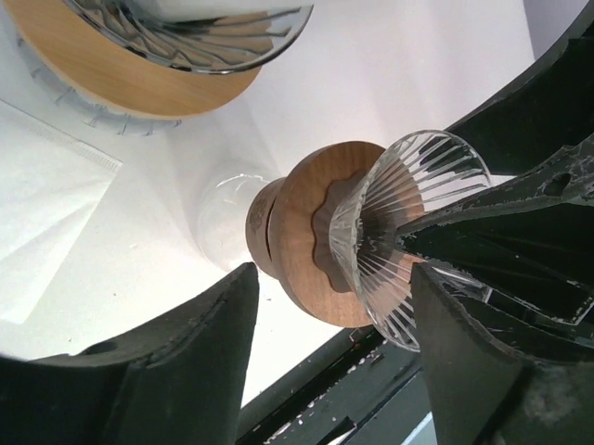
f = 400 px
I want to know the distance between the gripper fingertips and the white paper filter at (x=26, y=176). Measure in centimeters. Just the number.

21.7

